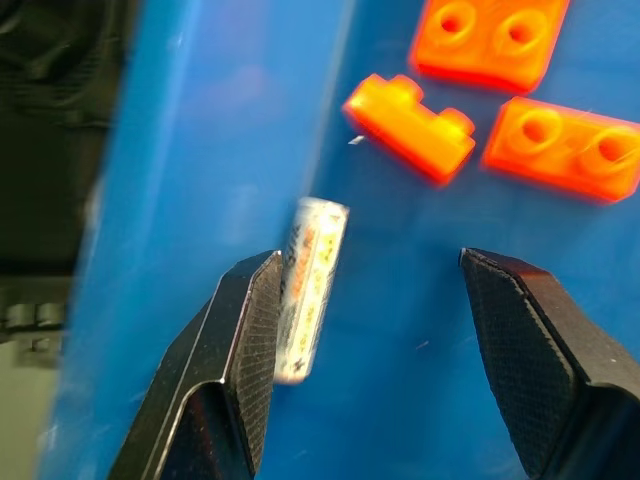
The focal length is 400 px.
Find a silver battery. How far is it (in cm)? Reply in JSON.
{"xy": [311, 285], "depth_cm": 10.9}
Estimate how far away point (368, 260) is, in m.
0.114
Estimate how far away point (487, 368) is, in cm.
8.8
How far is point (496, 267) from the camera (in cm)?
8.3
